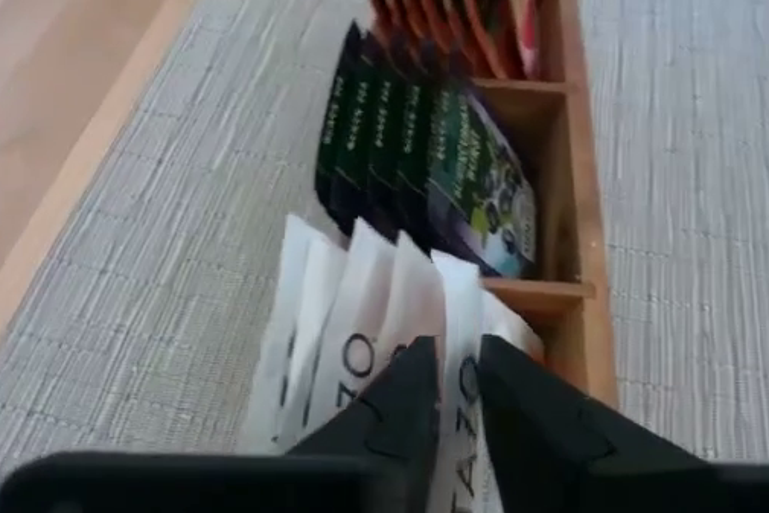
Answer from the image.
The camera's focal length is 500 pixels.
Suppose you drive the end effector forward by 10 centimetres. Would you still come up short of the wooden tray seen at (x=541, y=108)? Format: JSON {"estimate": false}
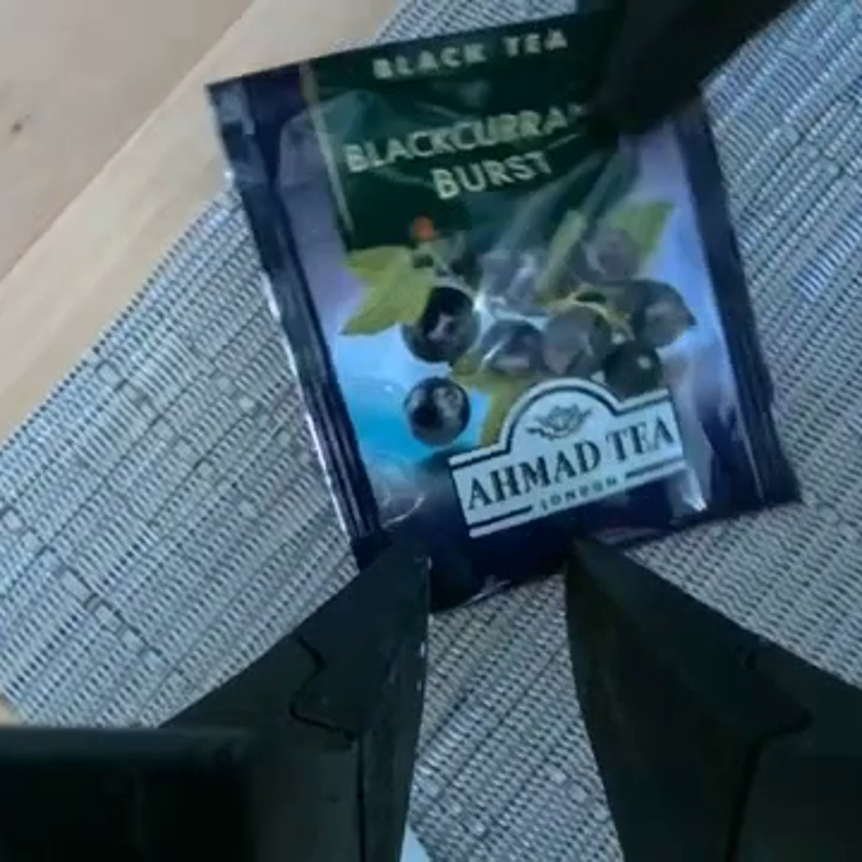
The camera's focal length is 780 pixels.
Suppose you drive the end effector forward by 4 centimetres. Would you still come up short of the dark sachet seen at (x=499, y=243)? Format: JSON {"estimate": false}
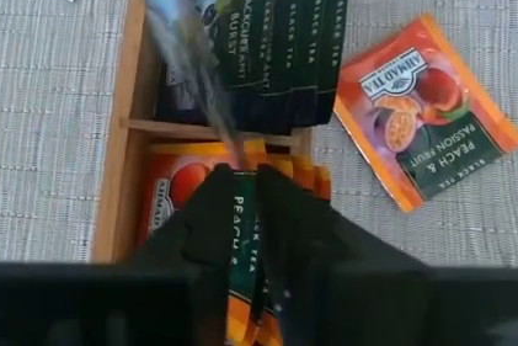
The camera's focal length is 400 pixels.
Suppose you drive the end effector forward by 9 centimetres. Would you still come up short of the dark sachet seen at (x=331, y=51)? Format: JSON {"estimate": false}
